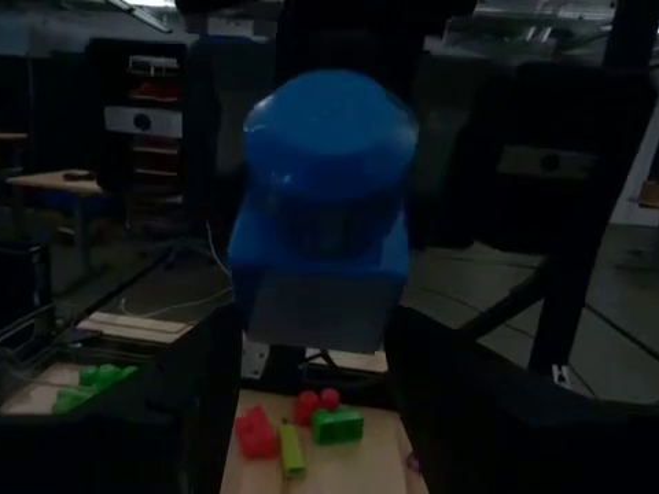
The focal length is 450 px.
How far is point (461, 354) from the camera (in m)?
0.077
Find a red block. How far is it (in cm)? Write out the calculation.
Location: (256, 434)
Edges: (249, 411), (262, 457)
Size in pixels = √((262 − 249)² + (457 − 411)²) = 48 px
Actual size ≈ 5.8 cm
Depth = focal length × actual size / size in pixels = 450 × 5.8 / 48 = 54.4 cm
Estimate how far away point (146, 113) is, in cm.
16.1
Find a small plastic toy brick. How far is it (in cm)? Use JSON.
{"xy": [293, 453], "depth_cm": 52.5}
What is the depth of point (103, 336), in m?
0.754
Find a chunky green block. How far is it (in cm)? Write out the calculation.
Location: (338, 426)
Edges: (313, 428), (363, 424)
Size in pixels = √((363 − 313)² + (428 − 424)²) = 50 px
Actual size ≈ 6.6 cm
Depth = focal length × actual size / size in pixels = 450 × 6.6 / 50 = 59.4 cm
